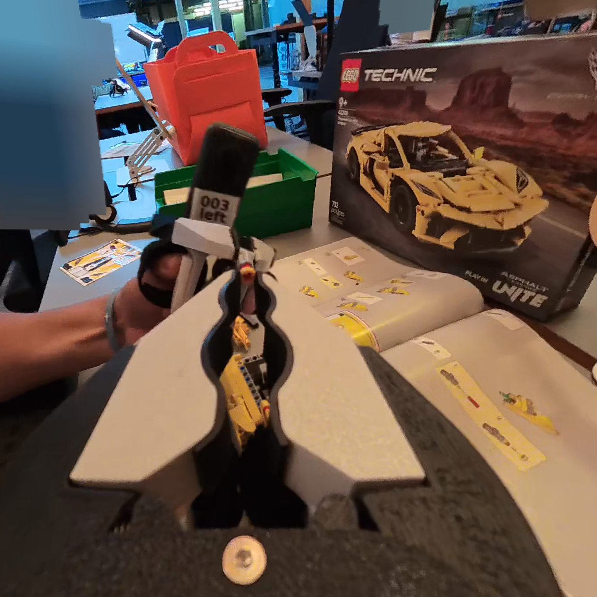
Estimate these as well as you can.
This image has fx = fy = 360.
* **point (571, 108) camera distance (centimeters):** 36.4
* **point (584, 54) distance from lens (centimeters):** 34.7
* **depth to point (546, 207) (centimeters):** 40.4
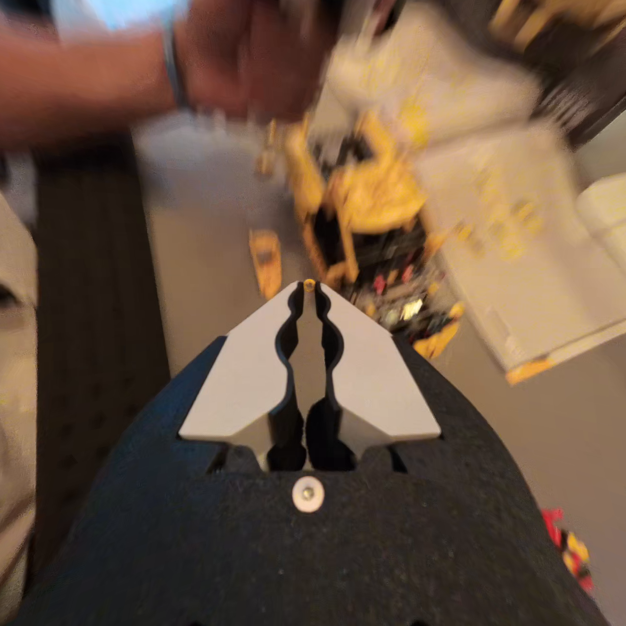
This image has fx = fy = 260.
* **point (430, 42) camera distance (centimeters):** 38.8
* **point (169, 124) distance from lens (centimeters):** 33.0
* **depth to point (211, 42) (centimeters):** 18.6
